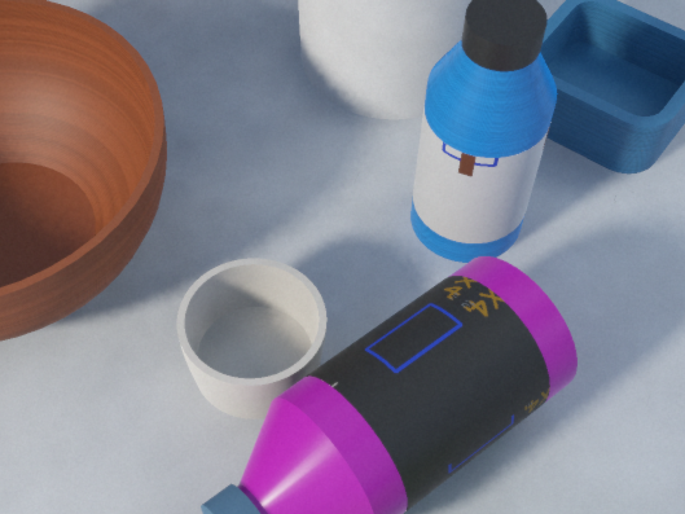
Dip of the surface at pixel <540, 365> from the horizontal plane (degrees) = 53
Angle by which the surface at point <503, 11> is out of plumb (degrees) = 90
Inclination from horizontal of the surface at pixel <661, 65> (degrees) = 90
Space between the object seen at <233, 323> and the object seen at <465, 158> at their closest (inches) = 3
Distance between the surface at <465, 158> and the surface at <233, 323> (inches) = 5
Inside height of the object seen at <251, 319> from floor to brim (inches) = 1
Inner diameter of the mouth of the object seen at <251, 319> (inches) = 2
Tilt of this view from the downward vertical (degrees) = 35
